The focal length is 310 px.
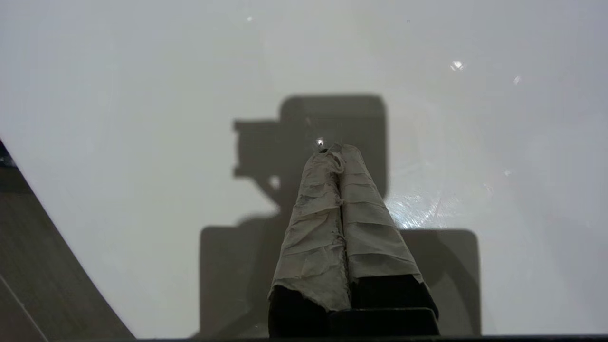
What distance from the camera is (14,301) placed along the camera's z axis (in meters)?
0.410

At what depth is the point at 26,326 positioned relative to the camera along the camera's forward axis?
0.407 m
